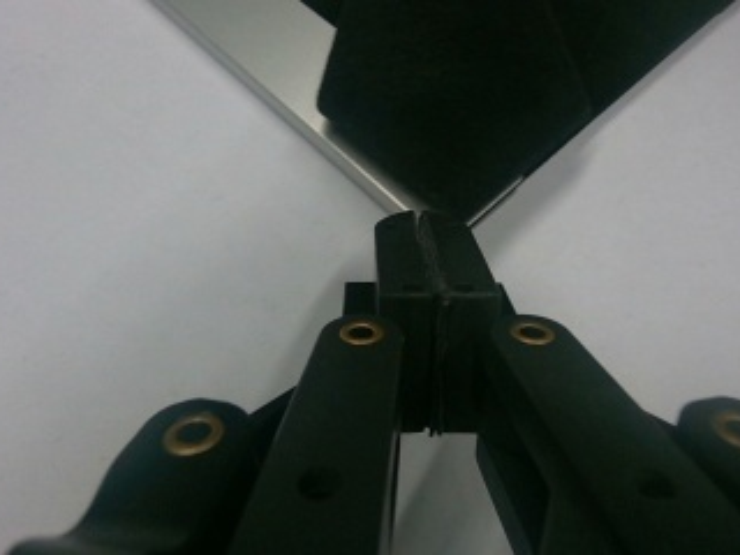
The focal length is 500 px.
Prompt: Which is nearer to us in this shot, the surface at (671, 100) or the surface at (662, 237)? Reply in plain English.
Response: That's the surface at (662, 237).

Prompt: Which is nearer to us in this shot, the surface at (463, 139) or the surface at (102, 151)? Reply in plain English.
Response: That's the surface at (463, 139).

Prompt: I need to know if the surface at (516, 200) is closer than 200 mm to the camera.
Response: yes

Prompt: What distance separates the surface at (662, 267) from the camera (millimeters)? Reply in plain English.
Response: Around 117 mm.

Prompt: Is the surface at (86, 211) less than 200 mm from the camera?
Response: yes

